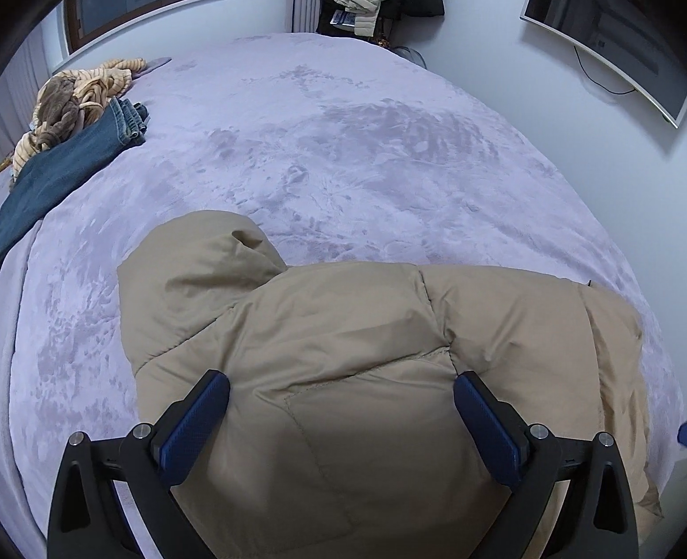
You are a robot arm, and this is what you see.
Q: Can you tell how far the tan padded jacket at pixel x=340, y=369 is from the camera, in cm? Roughly is fine. Answer in a sentence.
A: The camera's distance to the tan padded jacket at pixel x=340, y=369 comes out to 11 cm.
Q: Along the viewing direction, how far away is the surface at x=289, y=437, in cm? Roughly is fine. Answer in a sentence.
A: In this image, the depth of the surface at x=289, y=437 is roughly 10 cm.
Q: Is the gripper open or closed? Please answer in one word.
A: Open
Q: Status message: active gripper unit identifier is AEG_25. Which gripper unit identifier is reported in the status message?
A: The reported gripper unit identifier is AEG_25.
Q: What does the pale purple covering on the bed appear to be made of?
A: It appears to be made of a soft, plush fabric.
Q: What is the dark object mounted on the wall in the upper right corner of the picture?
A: A flat-screen television
Q: How far from the camera would you say the lilac plush blanket at pixel x=340, y=148 is, in cm? Roughly is fine. Answer in a sentence.
A: The range from the camera to the lilac plush blanket at pixel x=340, y=148 is 31 cm.
Q: Which one is less deep in the scene, the surface at x=237, y=405 or the surface at x=547, y=326? Answer in a sentence.
A: In the depth comparison of the surface at x=237, y=405 and the surface at x=547, y=326, the closer one is the surface at x=237, y=405.
